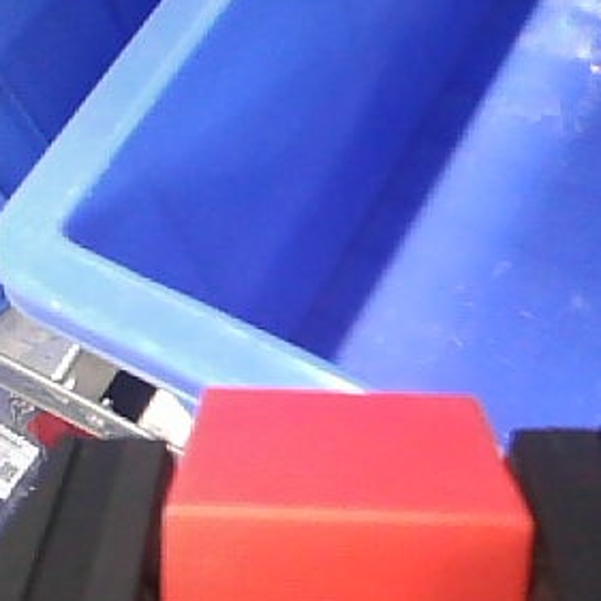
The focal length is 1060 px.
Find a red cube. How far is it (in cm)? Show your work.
Location: (343, 595)
Endpoints: (163, 577), (527, 577)
Size in the image = 527 - 163 = 364 px
Real size ≈ 3.1 cm
Depth = focal length × real size / size in the image = 1060 × 3.1 / 364 = 9.0 cm
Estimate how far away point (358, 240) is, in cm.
42.7
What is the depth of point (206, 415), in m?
0.107
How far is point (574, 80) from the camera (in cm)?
45.2
